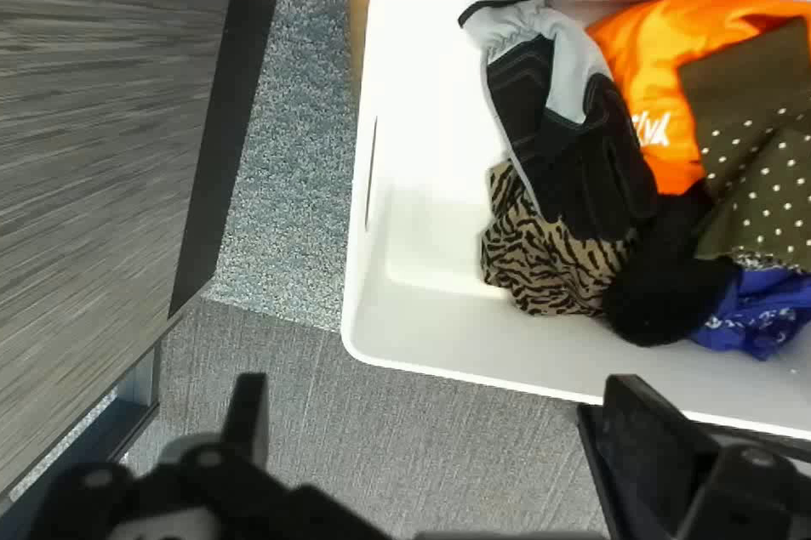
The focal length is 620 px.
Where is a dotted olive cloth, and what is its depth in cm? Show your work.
Pixel: (779, 151)
Opposite edges: (763, 35), (784, 264)
Apparent span = sqrt((784 - 763)^2 + (264 - 35)^2) = 230 px
True span: about 16.4 cm
Distance = focal length * true span / apparent span = 620 * 16.4 / 230 = 44.2 cm
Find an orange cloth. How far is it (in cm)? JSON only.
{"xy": [666, 32], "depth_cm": 45.2}
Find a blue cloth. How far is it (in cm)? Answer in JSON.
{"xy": [776, 298], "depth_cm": 50.2}
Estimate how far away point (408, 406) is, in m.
1.547
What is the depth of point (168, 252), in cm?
111.6
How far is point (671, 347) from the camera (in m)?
0.551
